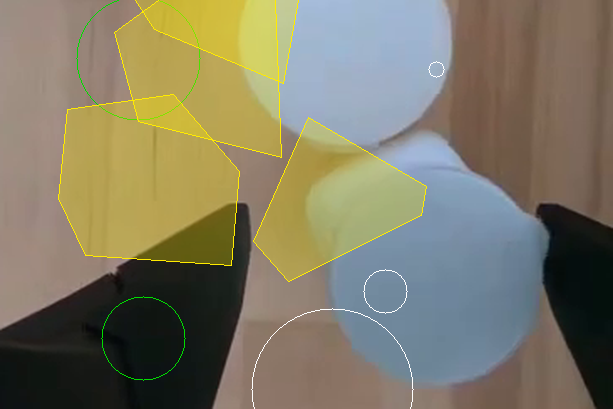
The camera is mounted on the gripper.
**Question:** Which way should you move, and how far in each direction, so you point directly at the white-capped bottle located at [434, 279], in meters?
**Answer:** 0.004 m to the right / 0.001 m down.

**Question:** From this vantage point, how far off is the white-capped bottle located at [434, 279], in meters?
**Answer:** Approx. 0.093 m.

